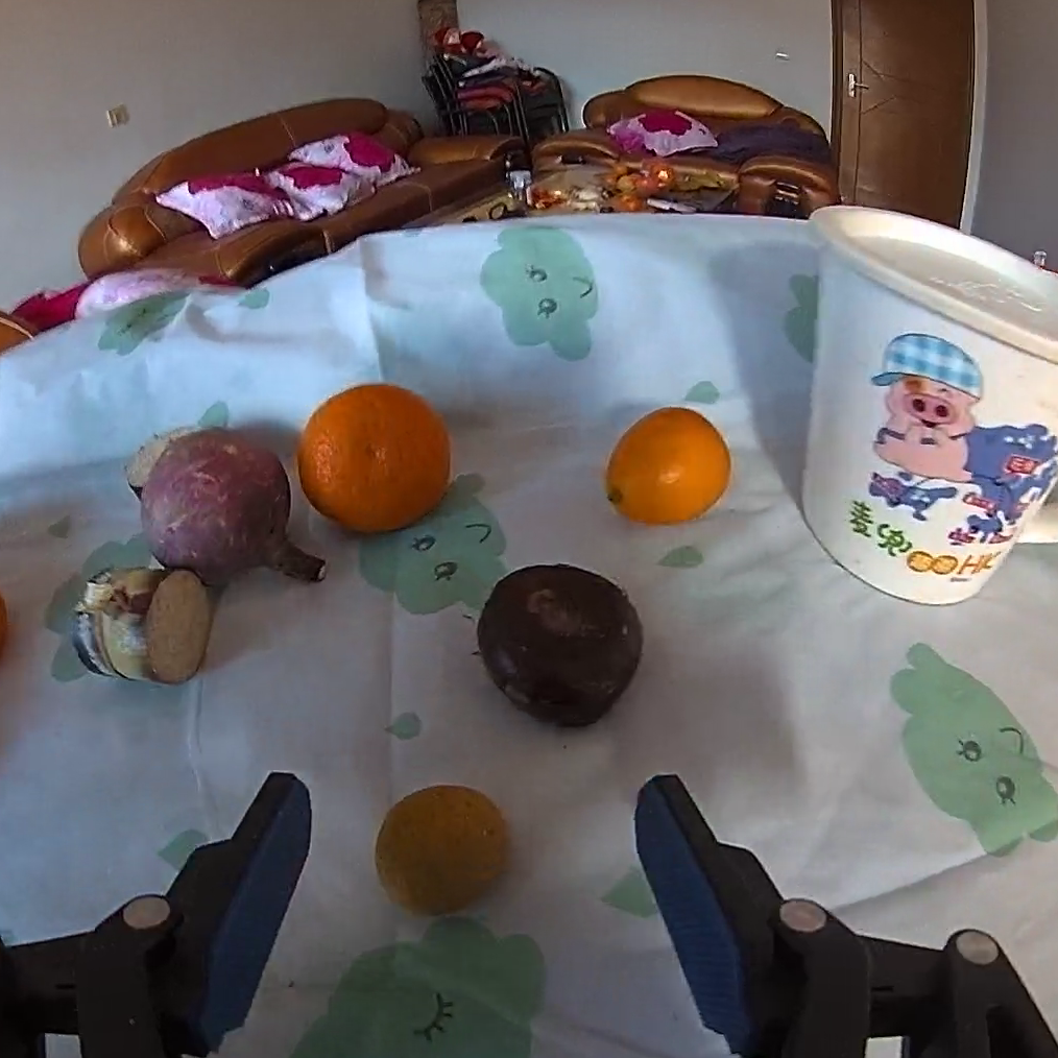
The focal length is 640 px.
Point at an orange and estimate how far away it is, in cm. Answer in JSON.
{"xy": [371, 455], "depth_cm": 18.2}
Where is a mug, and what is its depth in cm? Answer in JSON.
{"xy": [963, 365], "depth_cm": 10.2}
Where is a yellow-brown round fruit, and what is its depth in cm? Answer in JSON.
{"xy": [441, 846], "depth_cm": 11.8}
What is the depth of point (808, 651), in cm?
15.6
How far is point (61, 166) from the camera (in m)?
1.668
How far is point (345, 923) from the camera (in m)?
0.124
